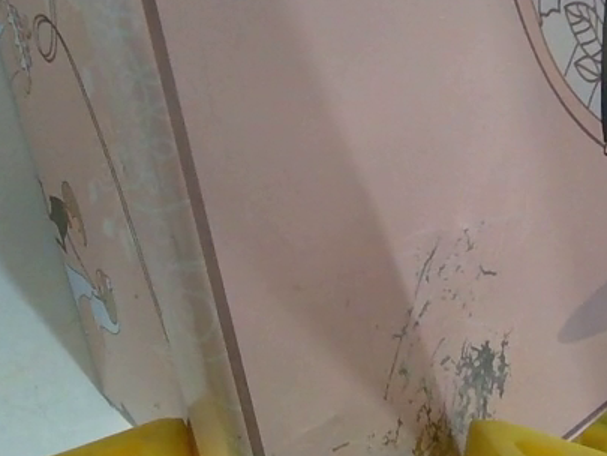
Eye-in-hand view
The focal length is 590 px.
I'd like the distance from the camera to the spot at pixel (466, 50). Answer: That's 8.6 cm.
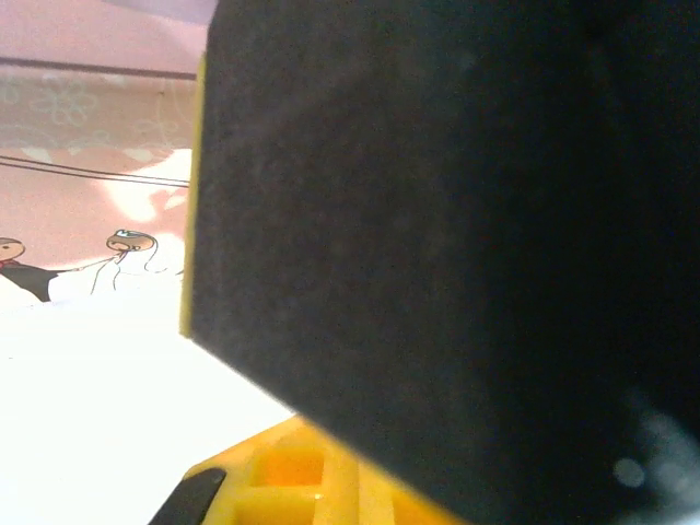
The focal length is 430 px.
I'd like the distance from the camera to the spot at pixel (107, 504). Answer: That's 11.0 cm.
